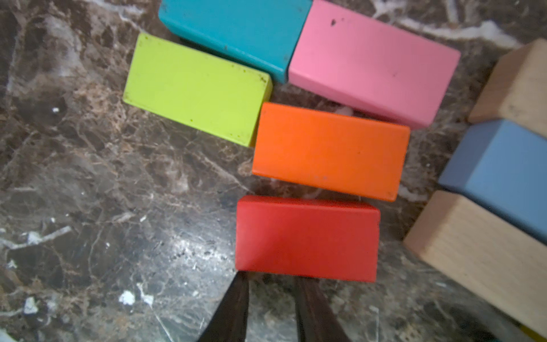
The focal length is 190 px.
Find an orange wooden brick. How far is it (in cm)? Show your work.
Location: (318, 148)
Edges: (257, 138), (403, 164)
Apparent span = √((403 − 257)² + (164 − 138)²) = 148 px
True span ≈ 6.0 cm
Distance = focal length × true span ÷ apparent span = 190 × 6.0 ÷ 148 = 7.7 cm
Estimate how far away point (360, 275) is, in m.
0.079
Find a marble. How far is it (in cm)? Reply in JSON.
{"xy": [122, 188], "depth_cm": 10.4}
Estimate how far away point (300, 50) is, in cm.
7.7
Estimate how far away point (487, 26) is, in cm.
8.4
